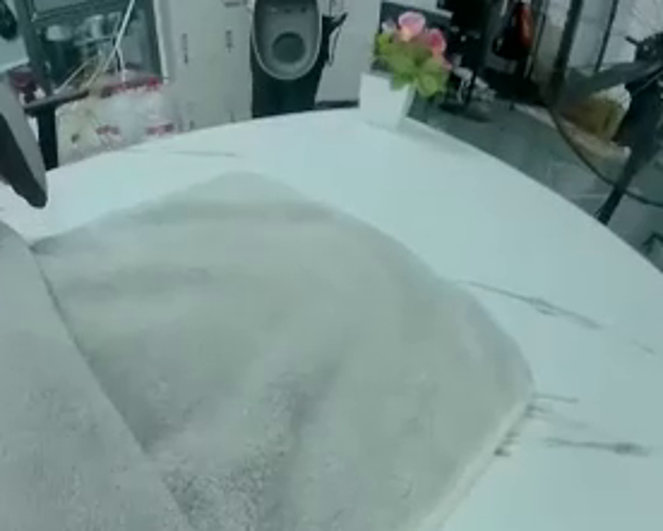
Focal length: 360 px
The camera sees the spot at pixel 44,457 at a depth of 9 centimeters.
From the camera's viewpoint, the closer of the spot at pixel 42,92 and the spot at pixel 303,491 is the spot at pixel 303,491.
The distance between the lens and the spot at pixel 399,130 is 57 centimeters.
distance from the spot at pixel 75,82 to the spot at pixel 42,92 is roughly 26 centimeters
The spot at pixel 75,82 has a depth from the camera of 232 centimeters.
